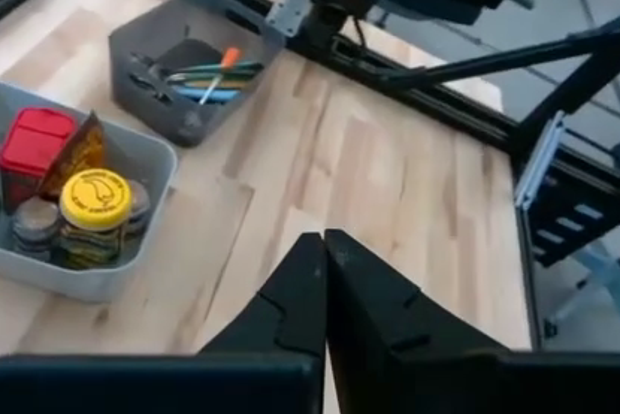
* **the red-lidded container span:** 8cm
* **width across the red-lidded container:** 4cm
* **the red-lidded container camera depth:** 40cm
